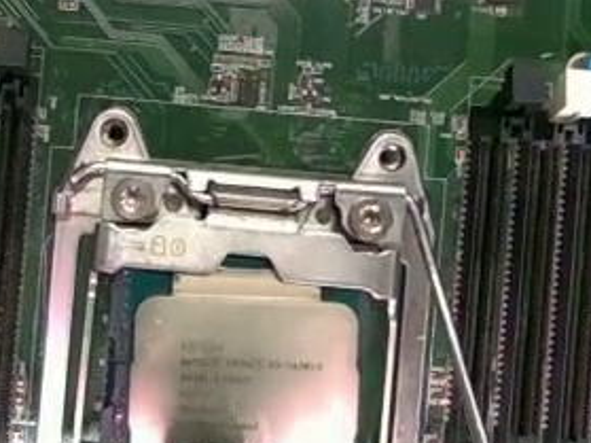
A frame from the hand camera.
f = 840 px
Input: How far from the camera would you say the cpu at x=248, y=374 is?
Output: about 165 millimeters
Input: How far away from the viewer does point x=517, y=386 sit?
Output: about 181 millimeters
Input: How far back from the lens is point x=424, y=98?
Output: about 176 millimeters
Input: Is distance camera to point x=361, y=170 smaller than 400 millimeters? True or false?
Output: true
